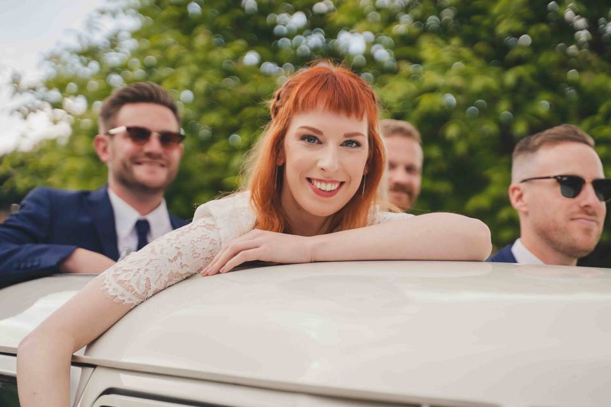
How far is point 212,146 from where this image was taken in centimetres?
595

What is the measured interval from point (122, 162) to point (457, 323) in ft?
10.6

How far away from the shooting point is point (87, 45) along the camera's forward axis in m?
6.81

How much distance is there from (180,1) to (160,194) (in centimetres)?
327

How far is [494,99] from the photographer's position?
517cm

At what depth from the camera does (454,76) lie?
190 inches

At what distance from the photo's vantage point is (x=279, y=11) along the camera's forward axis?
6553mm

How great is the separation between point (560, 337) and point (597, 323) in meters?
0.09

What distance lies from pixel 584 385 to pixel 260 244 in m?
0.93

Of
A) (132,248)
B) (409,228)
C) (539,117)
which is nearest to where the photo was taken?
(409,228)

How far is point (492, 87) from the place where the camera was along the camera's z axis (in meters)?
4.81

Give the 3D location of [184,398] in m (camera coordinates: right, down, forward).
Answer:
(-0.25, 0.41, 1.25)

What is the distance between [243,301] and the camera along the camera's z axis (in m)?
1.38

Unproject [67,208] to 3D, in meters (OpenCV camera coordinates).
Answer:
(-1.40, 0.03, 3.52)

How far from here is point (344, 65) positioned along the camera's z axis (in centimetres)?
572

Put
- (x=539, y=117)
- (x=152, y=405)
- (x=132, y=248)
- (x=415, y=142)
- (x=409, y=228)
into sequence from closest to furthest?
(x=152, y=405), (x=409, y=228), (x=132, y=248), (x=415, y=142), (x=539, y=117)

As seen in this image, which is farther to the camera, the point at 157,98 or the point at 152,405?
the point at 157,98

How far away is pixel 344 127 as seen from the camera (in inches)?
82.4

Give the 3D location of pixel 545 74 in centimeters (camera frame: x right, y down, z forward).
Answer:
(207, -111, 516)

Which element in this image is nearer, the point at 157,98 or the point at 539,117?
the point at 157,98

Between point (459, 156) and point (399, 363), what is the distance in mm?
4425

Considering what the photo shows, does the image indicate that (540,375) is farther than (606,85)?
No

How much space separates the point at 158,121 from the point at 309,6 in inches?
118
